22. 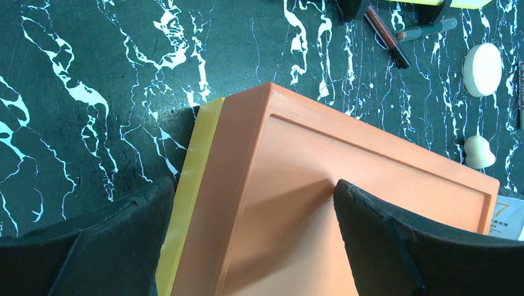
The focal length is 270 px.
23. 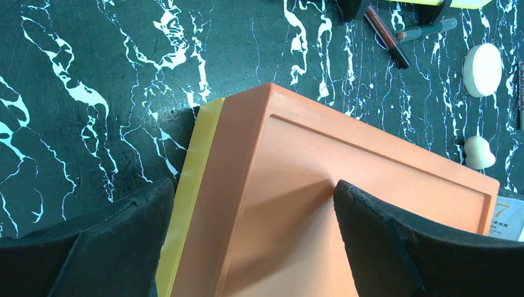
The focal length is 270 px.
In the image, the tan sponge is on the right.
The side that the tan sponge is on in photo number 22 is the right.
